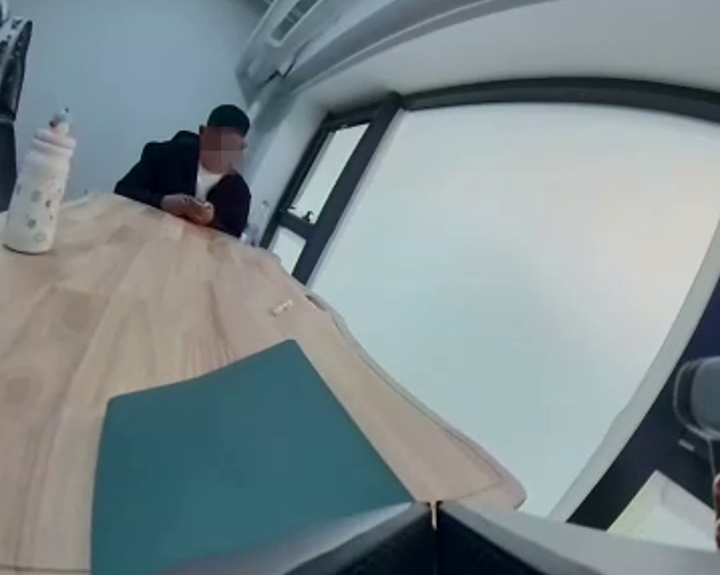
closest to cam between the point at (475, 348) and the point at (580, 318)?
The point at (580, 318)

closest to cam between the point at (322, 256) and the point at (503, 204)?
The point at (503, 204)

closest to cam between the point at (467, 491) and the point at (157, 308)?
The point at (467, 491)

Depth reading at the point at (628, 137)? (in m)
Approx. 0.623 m

From the point at (157, 308), how far is the point at (580, 318)? (in m)
Approx. 0.818 m

distance the point at (503, 204) and the point at (475, 348)
(in m)
Approx. 0.472 m

